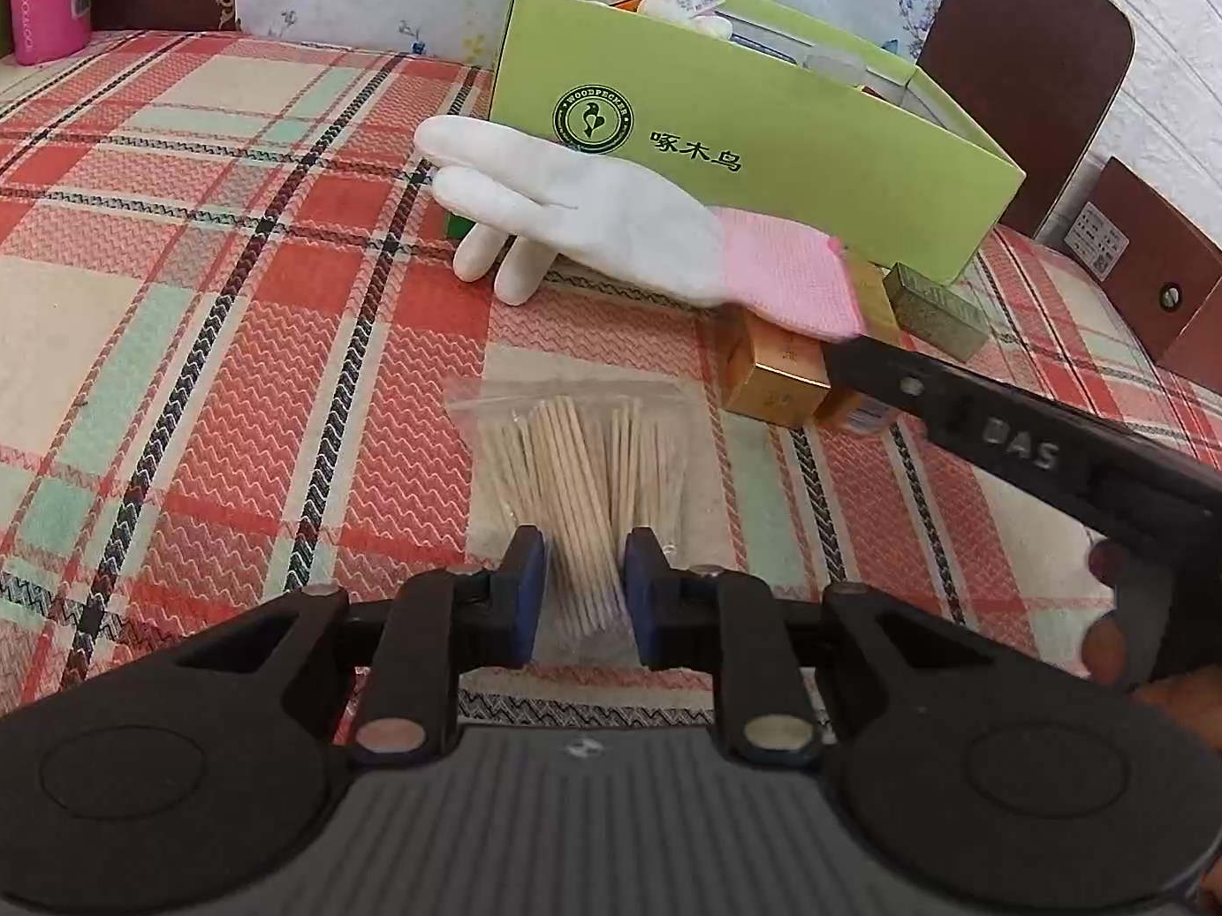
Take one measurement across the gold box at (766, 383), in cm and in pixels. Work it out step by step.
Physical size ≈ 3.3 cm
Edges: (755, 419), (783, 328)
Apparent size = √((783 − 755)² + (419 − 328)²) = 95 px
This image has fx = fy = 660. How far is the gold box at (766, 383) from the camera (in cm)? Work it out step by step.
Depth = focal length × physical size ÷ apparent size = 660 × 3.3 ÷ 95 = 22.9 cm
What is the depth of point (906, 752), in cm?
5.1
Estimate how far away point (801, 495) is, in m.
0.21
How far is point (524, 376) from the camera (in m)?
0.21
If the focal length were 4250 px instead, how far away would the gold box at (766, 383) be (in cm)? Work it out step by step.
Depth = focal length × physical size ÷ apparent size = 4250 × 3.3 ÷ 95 = 147.6 cm
